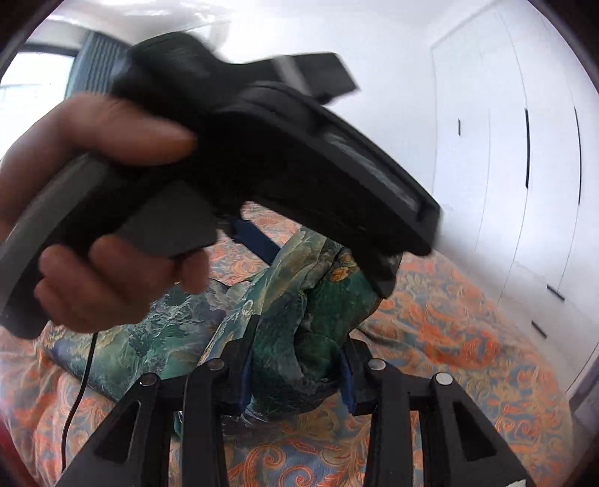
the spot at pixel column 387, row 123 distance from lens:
62.1 inches
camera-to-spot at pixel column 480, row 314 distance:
14.1 inches
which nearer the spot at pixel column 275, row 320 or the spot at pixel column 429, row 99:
The spot at pixel column 275, row 320
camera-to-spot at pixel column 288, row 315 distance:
4.3 inches
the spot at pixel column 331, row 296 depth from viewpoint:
4.3 inches
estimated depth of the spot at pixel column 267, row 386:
3.8 inches
